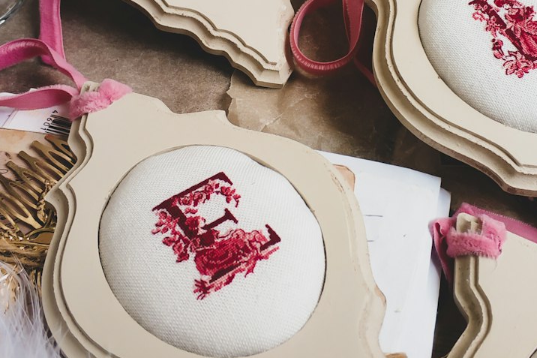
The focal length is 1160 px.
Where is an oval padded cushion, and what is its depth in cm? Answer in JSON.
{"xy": [211, 252], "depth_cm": 38.3}
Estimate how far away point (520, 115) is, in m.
0.418
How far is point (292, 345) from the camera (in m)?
0.371
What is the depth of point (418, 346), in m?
0.392
